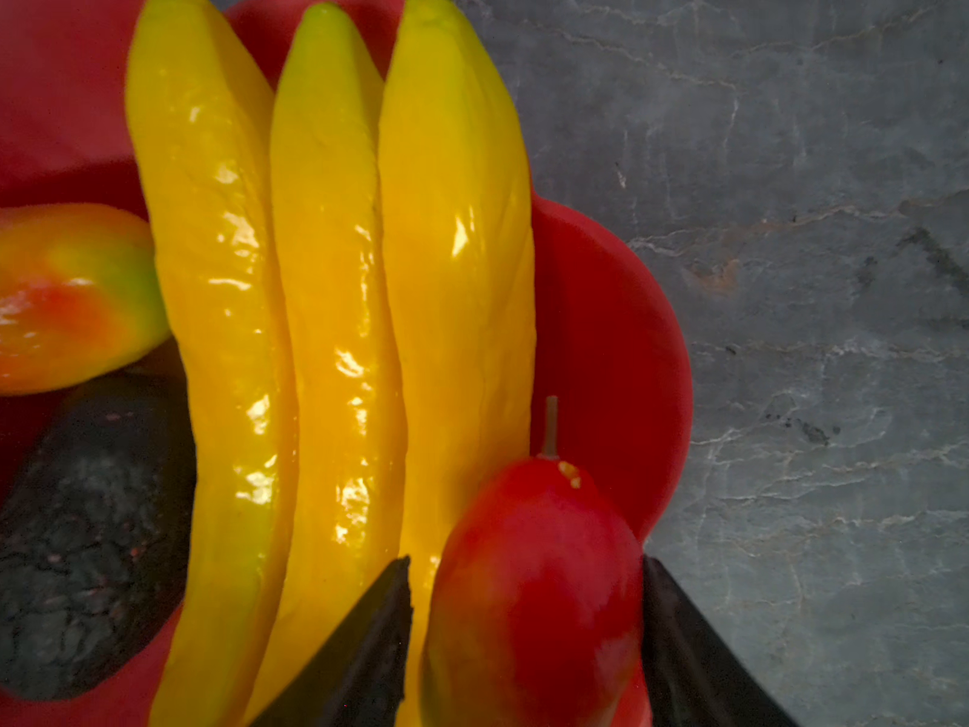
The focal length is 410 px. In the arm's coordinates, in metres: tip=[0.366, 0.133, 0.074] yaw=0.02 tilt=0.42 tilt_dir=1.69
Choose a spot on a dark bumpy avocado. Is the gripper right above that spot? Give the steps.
Dark bumpy avocado: pixel (82, 554)
Where the gripper would land: (517, 582)
Error right in the image ≈ -0.122 m
Error up in the image ≈ -0.004 m
Image right, in the arm's axes = (cos(yaw), sin(yaw)) = (cos(0.02), sin(0.02)) = (1.000, 0.020)
Image up, in the arm's axes = (-sin(yaw), cos(yaw)) = (-0.020, 1.000)
Move = error right × image right + error up × image up = -0.122 × (1.000, 0.020) + (-0.004) × (-0.020, 1.000) = (-0.122, -0.006) m
New position = tip + move = (0.366, 0.133) + (-0.122, -0.006) = (0.244, 0.127) m
Length of the move = √((-0.122)² + (-0.006)²) = 0.122 m
Lined up (within 0.02 m)? 0.122 ≥ 0.02, so no
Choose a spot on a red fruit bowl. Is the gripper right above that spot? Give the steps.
Red fruit bowl: pixel (38, 56)
Where the gripper would land: (517, 582)
Error right in the image ≈ -0.124 m
Error up in the image ≈ 0.120 m
Image right, in the arm's axes = (cos(yaw), sin(yaw)) = (cos(0.02), sin(0.02)) = (1.000, 0.020)
Image up, in the arm's axes = (-sin(yaw), cos(yaw)) = (-0.020, 1.000)
Move = error right × image right + error up × image up = -0.124 × (1.000, 0.020) + 0.120 × (-0.020, 1.000) = (-0.126, 0.118) m
New position = tip + move = (0.366, 0.133) + (-0.126, 0.118) = (0.240, 0.251) m
Length of the move = √((-0.126)² + 0.118²) = 0.173 m
Lined up (within 0.02 m)? 0.173 ≥ 0.02, so no
